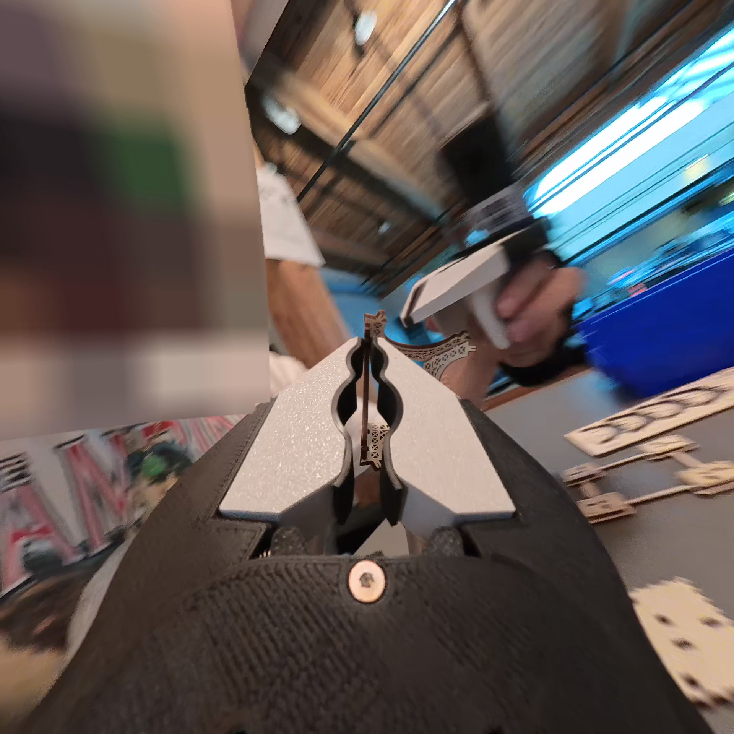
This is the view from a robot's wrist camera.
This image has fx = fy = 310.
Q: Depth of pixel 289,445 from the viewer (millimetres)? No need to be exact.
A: about 78 millimetres
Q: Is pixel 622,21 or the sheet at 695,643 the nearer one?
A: the sheet at 695,643
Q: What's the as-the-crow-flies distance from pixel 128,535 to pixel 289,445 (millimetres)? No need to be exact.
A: about 270 millimetres
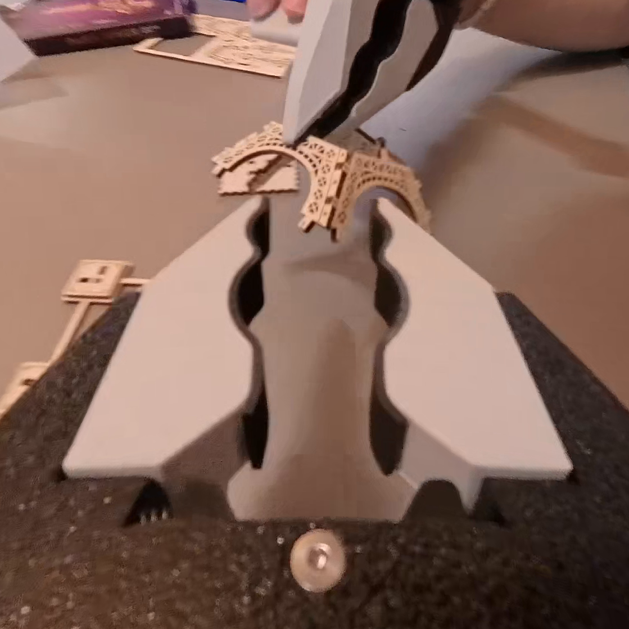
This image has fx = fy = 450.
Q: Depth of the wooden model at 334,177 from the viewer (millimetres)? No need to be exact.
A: about 142 millimetres
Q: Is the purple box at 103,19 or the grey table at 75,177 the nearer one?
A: the grey table
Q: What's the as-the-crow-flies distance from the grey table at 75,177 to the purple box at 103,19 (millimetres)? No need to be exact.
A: about 211 millimetres
